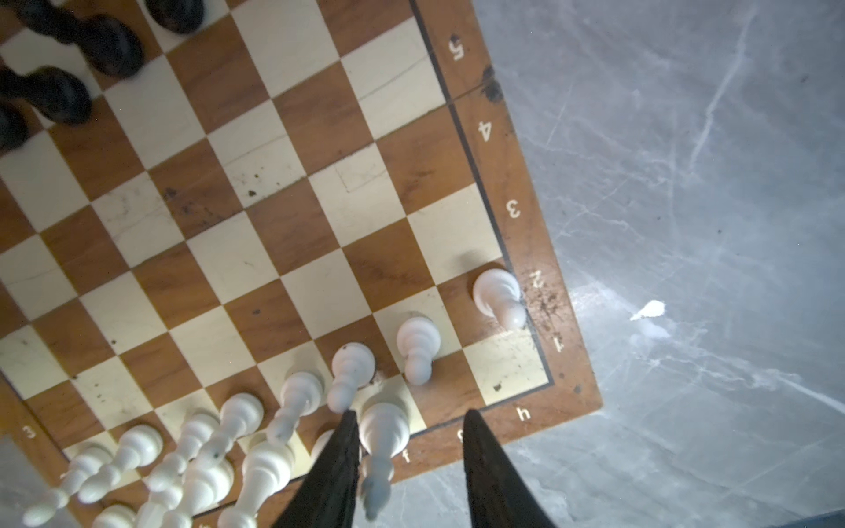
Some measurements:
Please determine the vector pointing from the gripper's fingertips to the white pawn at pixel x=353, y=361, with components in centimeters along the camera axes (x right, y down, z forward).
[-2.0, -1.7, 1.2]
